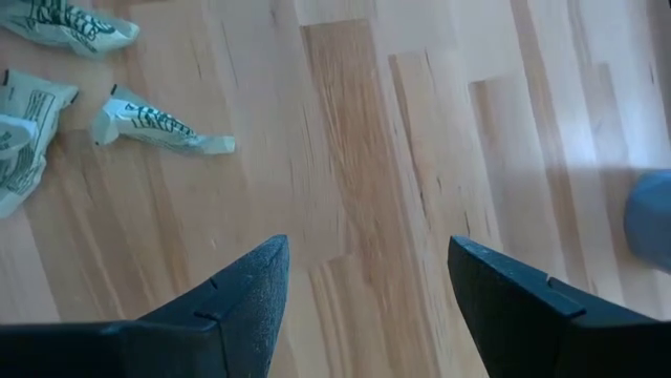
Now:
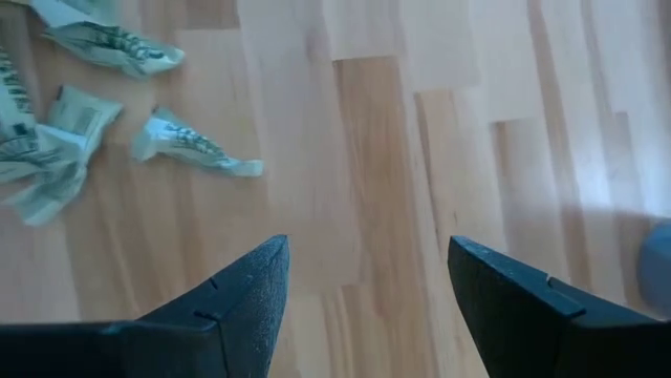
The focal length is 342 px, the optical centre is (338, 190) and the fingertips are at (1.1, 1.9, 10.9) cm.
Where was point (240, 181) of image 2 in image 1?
[210, 158]
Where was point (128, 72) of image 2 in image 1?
[78, 51]
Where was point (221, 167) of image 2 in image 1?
[190, 145]
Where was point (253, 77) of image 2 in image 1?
[216, 47]
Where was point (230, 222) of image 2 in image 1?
[206, 202]
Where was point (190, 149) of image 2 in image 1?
[154, 129]
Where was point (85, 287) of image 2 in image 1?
[58, 280]
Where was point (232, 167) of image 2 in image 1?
[201, 144]
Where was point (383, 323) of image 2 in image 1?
[372, 293]
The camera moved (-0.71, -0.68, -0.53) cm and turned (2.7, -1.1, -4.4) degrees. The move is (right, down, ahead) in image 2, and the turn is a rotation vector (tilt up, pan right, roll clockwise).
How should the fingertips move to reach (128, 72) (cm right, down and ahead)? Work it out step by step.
Same point in image 1: (78, 51)
Lens distortion: small
Without the rotation = (78, 51) rotated by (-2.7, 1.1, 4.4) degrees = (103, 53)
Shift in x = 103 - 128 = -25 px
Pixels from centre = 103 - 338 = -235 px
Depth = (focal length · move right - pixels from centre · move ahead) / shift = (342 · (-0.71) - (-235) · (-0.53)) / (-25) = (-242.82 - 124.55) / (-25) = -367.37 / (-25) = 14.7 cm
Right of the camera = (x - centre x) · depth / focal length = (128 - 338) · 14.7 / 342 = -9.0 cm
Down from the camera = (y - centre y) · depth / focal length = (72 - 190) · 14.7 / 342 = -5.1 cm
From the fingertips = (right, down, depth) - fingertips = (-9.0, -5.1, 14.7) - (1.1, 1.9, 10.9) = (-10.1, -7.0, 3.8) cm
Would closing now pinch that exact spot? no
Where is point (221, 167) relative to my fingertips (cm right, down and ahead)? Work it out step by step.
Same point in image 1: (190, 145)
Lens distortion: small, but the parallax is too slight for a reliable depth
Estimated depth ≈ 15.3 cm
Right of the camera = (x - centre x) · depth / focal length = (221 - 338) · 15.3 / 342 = -5.2 cm
Down from the camera = (y - centre y) · depth / focal length = (167 - 190) · 15.3 / 342 = -1.0 cm
From the fingertips = (right, down, depth) - fingertips = (-5.2, -1.0, 15.3) - (1.1, 1.9, 10.9) = (-6.3, -2.9, 4.4) cm
Would closing now pinch that exact spot? no
